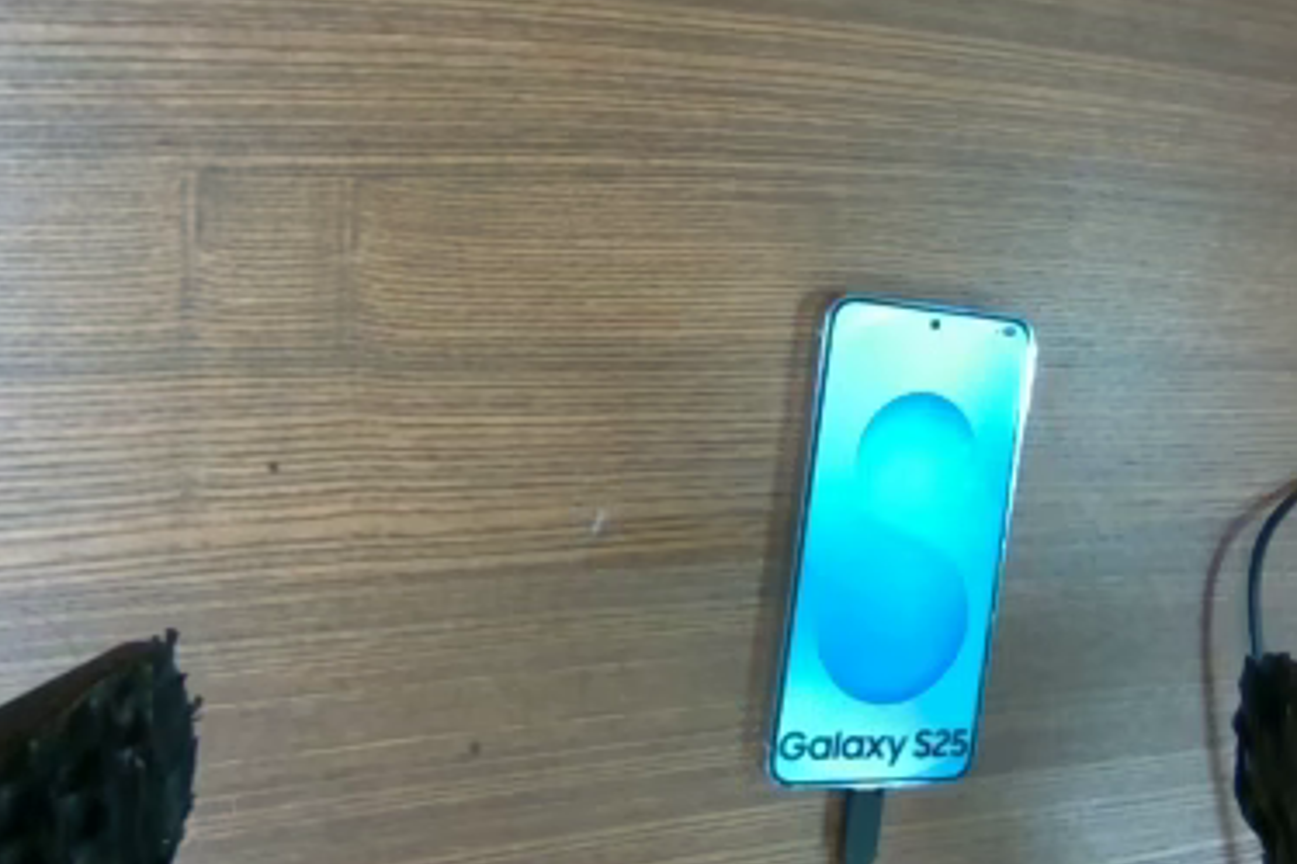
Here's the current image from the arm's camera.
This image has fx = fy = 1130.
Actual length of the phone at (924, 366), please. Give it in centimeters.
14.5 cm

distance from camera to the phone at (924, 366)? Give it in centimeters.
33.5 cm

